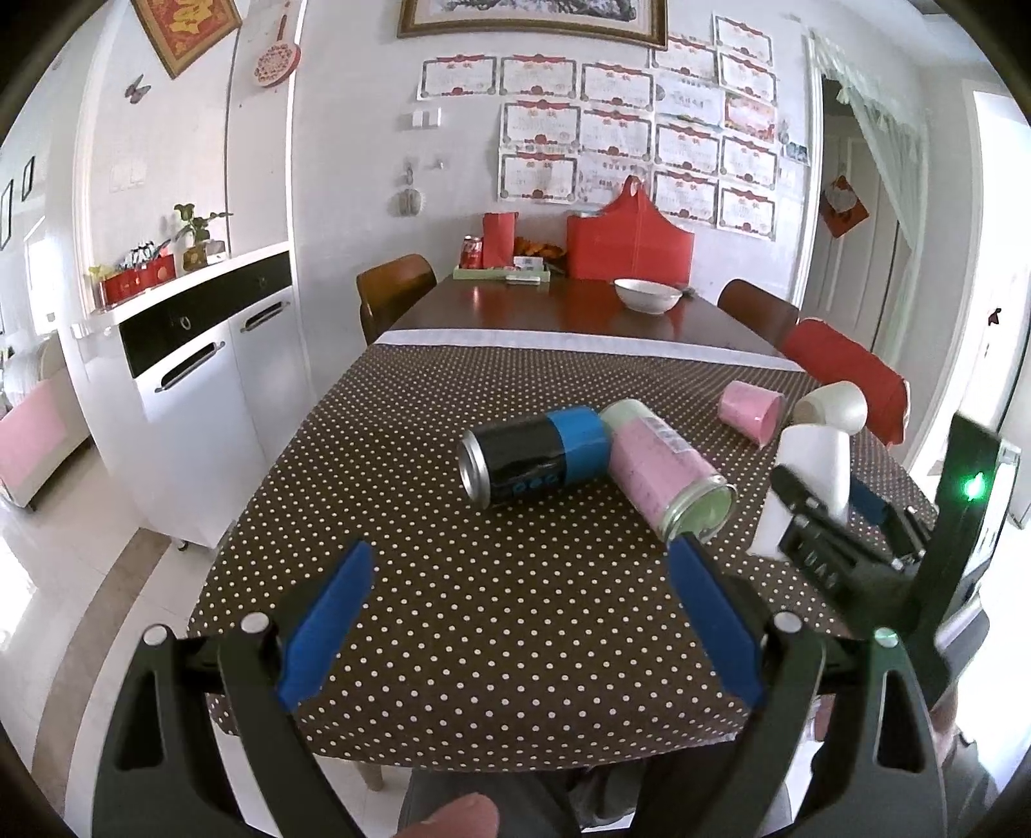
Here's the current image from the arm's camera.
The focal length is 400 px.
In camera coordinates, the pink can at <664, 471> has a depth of 28 centimeters.
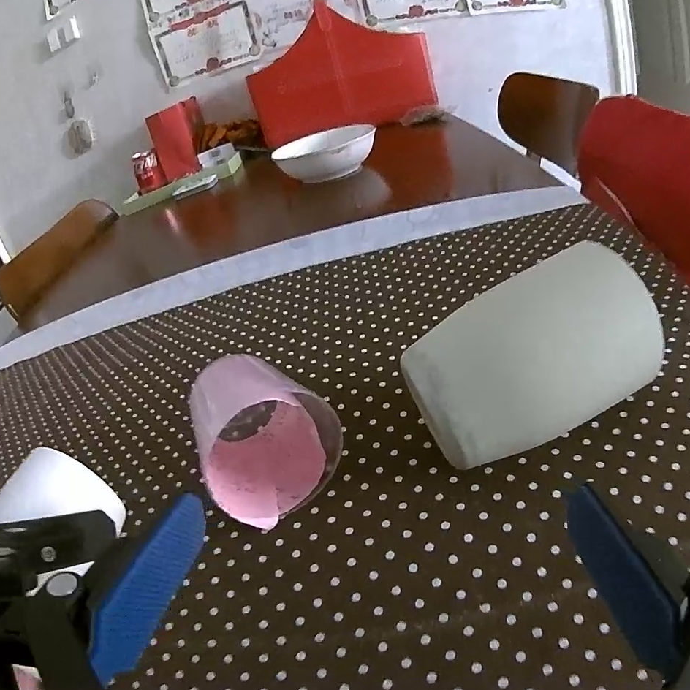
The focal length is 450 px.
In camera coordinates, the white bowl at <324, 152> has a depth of 60 centimeters.
